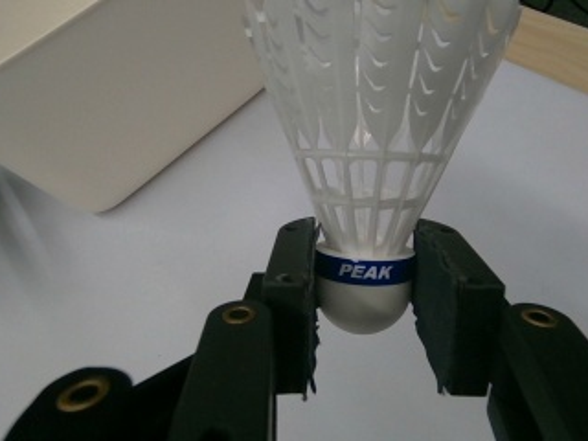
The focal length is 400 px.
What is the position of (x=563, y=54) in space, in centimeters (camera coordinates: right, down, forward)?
(24.4, -15.1, 34.3)

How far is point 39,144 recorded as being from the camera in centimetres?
27.8

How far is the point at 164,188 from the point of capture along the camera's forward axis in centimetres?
35.9

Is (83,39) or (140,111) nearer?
(83,39)

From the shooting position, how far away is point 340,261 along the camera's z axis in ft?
0.261

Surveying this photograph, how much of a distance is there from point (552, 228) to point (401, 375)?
0.140 metres

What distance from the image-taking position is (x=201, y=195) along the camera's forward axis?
1.130 ft

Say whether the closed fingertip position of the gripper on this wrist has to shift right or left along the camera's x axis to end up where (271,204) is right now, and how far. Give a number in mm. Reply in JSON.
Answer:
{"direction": "left", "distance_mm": 35}

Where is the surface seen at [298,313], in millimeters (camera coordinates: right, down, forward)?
(1, 15, 66)

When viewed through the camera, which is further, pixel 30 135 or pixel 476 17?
pixel 30 135

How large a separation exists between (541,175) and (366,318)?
0.256 m

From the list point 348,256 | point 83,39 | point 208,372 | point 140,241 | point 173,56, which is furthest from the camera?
point 140,241

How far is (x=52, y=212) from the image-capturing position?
381 millimetres

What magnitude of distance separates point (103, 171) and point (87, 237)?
70 millimetres

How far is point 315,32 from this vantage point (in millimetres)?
61

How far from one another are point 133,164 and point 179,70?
0.085m

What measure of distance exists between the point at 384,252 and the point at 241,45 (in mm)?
302

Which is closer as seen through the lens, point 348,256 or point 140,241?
point 348,256

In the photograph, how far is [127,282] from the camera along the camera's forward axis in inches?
12.77

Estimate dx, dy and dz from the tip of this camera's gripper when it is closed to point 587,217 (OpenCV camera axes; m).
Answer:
(0.178, -0.010, 0.139)

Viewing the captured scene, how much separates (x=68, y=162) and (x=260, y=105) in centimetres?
16.4

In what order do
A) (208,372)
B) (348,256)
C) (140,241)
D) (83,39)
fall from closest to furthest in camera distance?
1. (208,372)
2. (348,256)
3. (83,39)
4. (140,241)

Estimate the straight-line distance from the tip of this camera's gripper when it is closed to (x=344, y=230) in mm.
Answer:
36

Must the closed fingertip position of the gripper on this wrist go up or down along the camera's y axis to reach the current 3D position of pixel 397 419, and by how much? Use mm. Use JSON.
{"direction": "down", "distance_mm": 109}

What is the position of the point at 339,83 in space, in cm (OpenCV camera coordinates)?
(0.7, -2.2, 6.4)

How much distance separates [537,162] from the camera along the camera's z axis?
278 mm

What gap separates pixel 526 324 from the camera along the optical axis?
0.192ft
